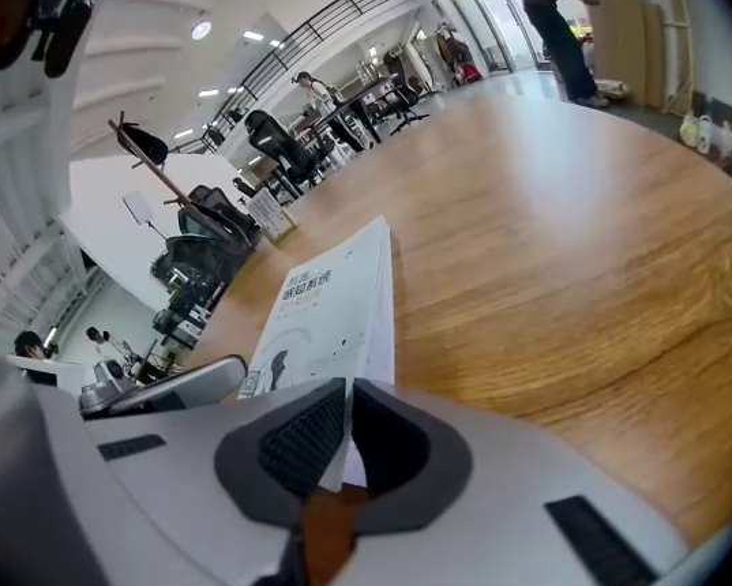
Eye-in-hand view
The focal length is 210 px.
Prompt: Can you see whether the point at column 379, row 181 or the point at column 181, row 308 is farther from the camera?
Response: The point at column 181, row 308

Prompt: is there a book here
Response: Yes

